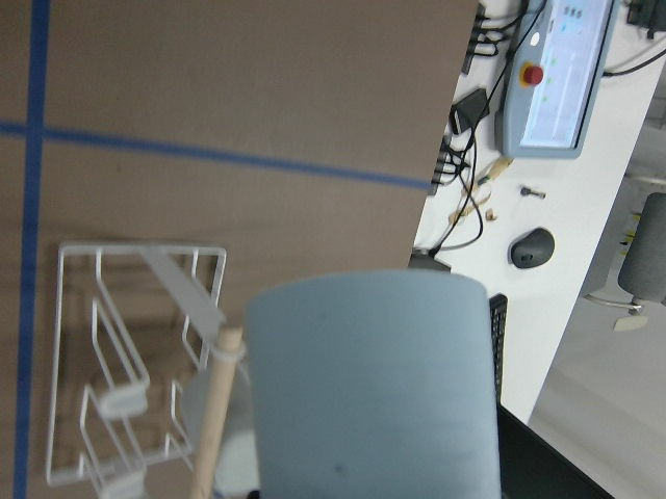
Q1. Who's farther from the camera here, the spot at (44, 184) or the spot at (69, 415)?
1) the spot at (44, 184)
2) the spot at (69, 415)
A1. 2)

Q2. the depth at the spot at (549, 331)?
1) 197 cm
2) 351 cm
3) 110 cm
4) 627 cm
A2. 3)

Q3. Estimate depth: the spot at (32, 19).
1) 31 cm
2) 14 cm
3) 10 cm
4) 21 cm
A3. 1)

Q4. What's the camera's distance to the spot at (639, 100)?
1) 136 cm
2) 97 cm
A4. 2)

